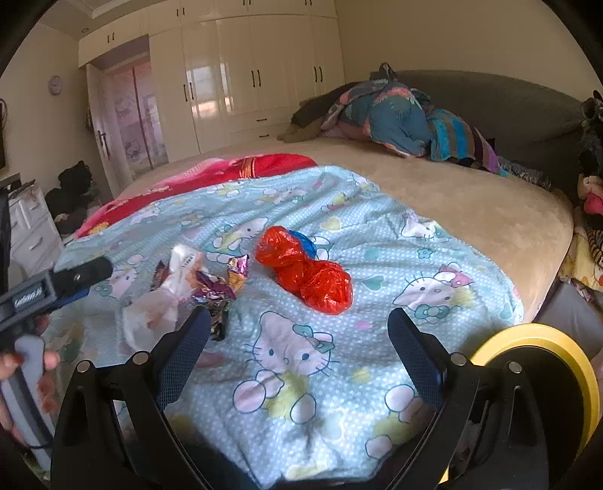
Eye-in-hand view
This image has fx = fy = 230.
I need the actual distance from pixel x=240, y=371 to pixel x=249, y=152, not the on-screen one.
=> approximately 1.346 meters
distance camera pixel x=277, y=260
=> approximately 0.293 meters
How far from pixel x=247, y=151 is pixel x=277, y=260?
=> approximately 1.283 meters
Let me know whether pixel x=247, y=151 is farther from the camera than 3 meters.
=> nope
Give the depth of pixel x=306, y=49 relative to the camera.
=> approximately 2.109 meters
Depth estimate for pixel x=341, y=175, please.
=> approximately 0.602 meters
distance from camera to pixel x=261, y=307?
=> approximately 0.242 meters
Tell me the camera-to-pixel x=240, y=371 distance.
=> approximately 0.192 meters
